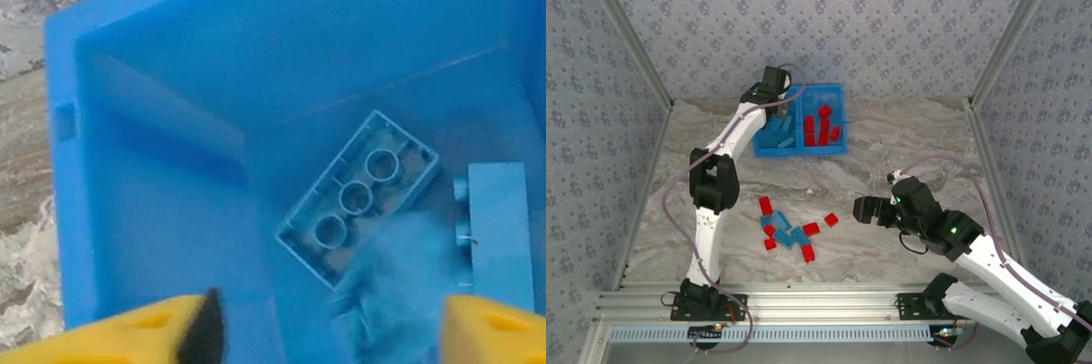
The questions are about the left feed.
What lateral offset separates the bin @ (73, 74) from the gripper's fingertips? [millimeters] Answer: Left 73 mm.
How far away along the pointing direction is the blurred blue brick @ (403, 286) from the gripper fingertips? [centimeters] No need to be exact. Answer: 8 cm.
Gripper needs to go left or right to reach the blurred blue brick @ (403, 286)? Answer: Right.
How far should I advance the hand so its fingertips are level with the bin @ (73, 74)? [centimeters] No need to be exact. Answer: 8 cm.
